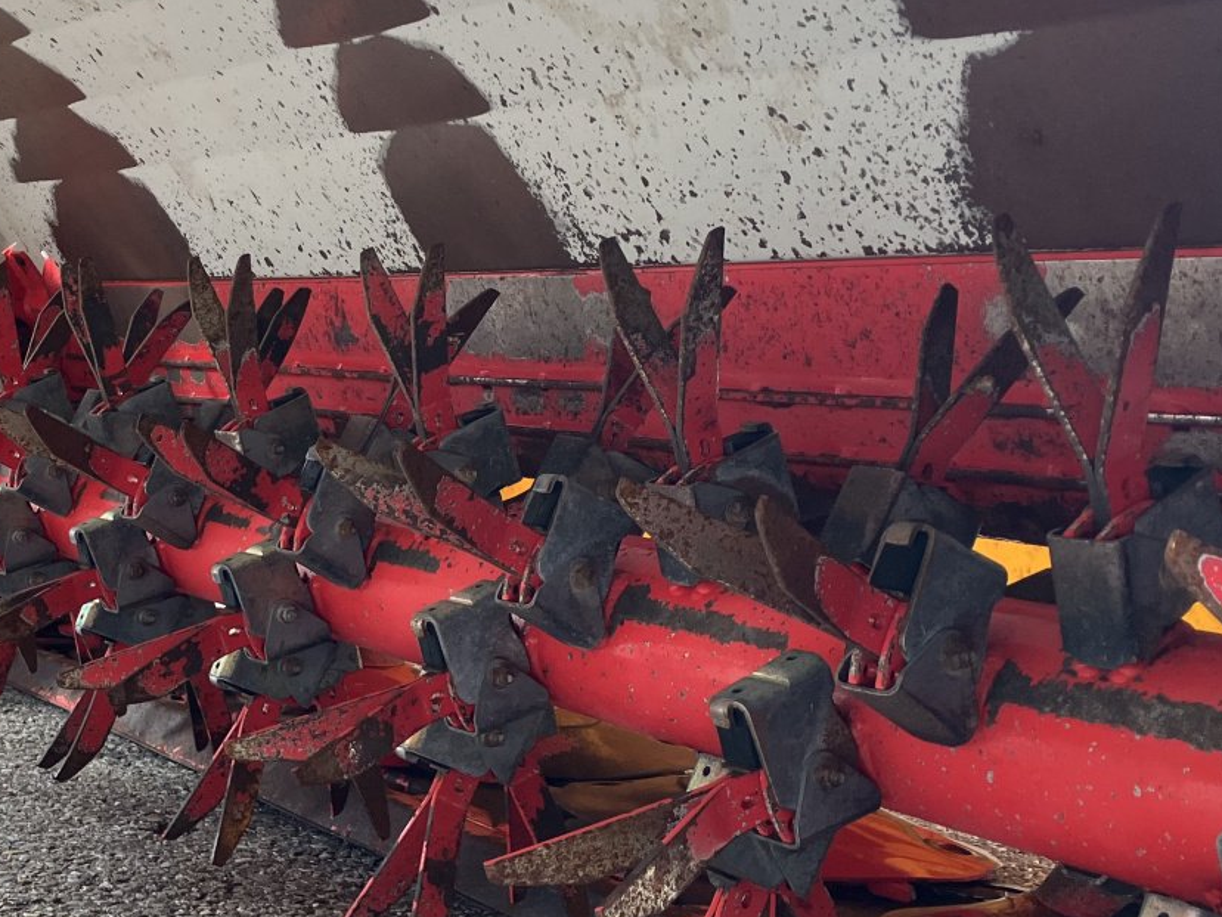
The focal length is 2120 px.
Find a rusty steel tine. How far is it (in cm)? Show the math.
Pixel: (1135, 371)
Edge pixels: (1112, 516), (1166, 205)
Apparent size = √((1166 - 1112)² + (516 - 205)²) = 316 px
True size ≈ 16.0 cm
Distance = focal length × true size / apparent size = 2120 × 16.0 / 316 = 107.3 cm
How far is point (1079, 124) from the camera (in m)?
1.284
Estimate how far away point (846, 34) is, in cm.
135.1
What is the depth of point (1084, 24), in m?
1.235
